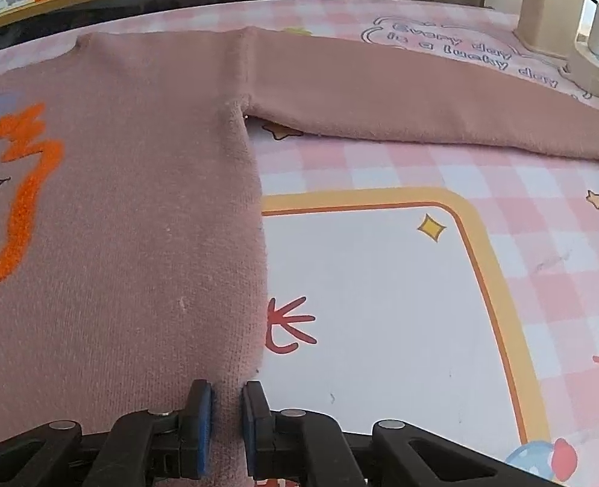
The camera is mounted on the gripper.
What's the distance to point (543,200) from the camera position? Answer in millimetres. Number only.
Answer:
236
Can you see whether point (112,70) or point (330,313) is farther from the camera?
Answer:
point (112,70)
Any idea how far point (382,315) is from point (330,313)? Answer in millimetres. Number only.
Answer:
22
